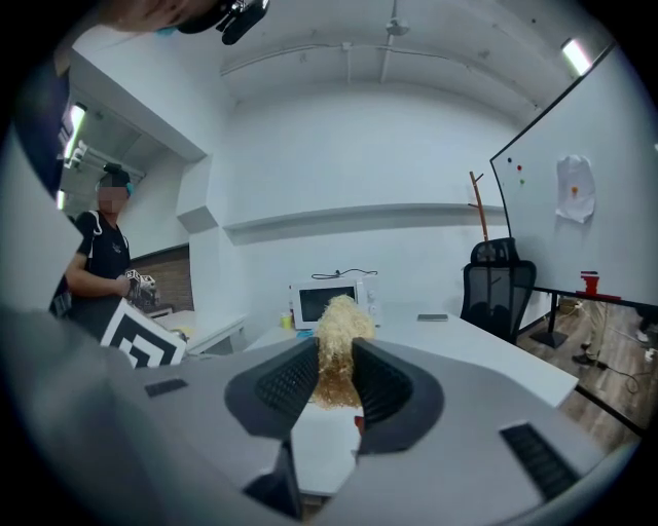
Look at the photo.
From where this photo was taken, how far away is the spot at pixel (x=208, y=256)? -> approx. 44 in
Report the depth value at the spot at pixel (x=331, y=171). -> approx. 43 in
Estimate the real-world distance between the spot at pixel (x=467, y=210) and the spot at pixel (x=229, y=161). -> approx. 89 in
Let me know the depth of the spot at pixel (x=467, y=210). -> approx. 44 in
